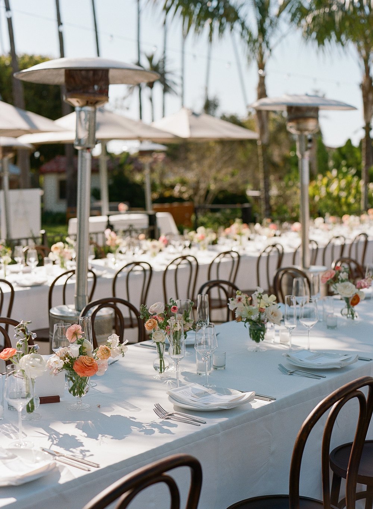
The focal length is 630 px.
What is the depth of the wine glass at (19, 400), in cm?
217.4
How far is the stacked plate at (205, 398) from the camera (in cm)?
258.4
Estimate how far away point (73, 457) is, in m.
2.111
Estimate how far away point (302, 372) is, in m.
3.014
